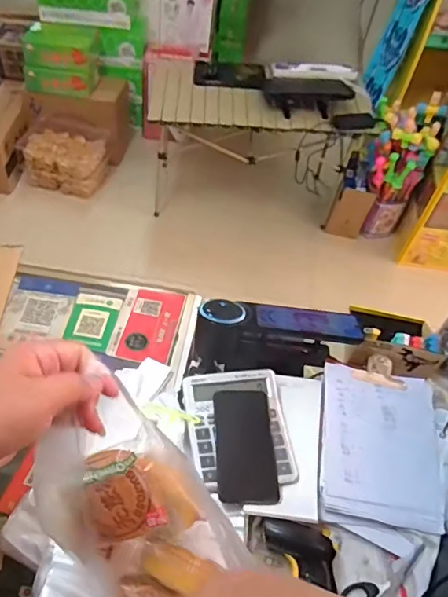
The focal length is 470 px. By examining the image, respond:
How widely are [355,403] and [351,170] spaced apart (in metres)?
1.90

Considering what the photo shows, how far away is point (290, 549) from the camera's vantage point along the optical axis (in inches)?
21.31

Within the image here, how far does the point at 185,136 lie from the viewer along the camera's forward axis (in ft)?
8.93

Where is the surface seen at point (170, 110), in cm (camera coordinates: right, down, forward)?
(-24.8, -75.6, 220.8)

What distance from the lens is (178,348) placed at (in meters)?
0.79

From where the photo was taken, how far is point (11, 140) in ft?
7.97

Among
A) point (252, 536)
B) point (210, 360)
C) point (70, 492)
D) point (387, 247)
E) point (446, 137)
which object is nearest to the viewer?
point (70, 492)

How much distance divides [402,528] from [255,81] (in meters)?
2.20

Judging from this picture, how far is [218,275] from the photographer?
251.0 centimetres

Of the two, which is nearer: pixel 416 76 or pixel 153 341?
pixel 153 341

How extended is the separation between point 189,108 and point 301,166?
1.755 feet

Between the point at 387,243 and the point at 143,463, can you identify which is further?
the point at 387,243

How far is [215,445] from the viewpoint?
2.031 ft

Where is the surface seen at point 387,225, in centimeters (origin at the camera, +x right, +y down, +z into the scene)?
(71.5, -29.1, 242.5)

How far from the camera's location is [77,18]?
2.58 metres

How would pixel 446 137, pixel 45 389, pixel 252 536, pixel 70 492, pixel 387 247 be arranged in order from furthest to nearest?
pixel 387 247, pixel 446 137, pixel 252 536, pixel 70 492, pixel 45 389

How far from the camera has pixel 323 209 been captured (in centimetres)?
242.7

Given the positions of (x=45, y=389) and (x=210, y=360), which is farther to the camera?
(x=210, y=360)

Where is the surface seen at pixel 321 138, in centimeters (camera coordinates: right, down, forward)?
(37.3, -61.9, 224.3)

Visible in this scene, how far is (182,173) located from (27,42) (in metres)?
0.99

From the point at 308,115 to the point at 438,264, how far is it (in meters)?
0.86

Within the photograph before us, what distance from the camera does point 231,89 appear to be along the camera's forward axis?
2328 millimetres

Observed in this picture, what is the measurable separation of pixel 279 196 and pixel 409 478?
73.37 inches
